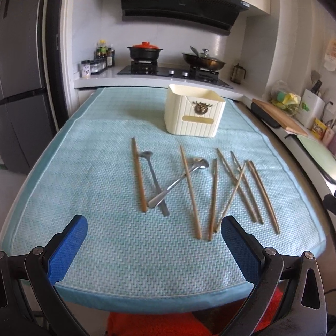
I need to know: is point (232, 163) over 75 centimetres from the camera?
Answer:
no
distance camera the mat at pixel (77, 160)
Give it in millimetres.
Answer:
342 millimetres
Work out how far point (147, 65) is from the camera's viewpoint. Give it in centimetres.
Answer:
92.8 centimetres
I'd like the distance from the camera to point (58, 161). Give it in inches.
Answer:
12.9 inches
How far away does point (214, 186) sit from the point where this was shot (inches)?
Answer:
13.2 inches
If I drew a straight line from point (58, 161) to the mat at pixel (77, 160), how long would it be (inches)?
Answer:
2.1 inches
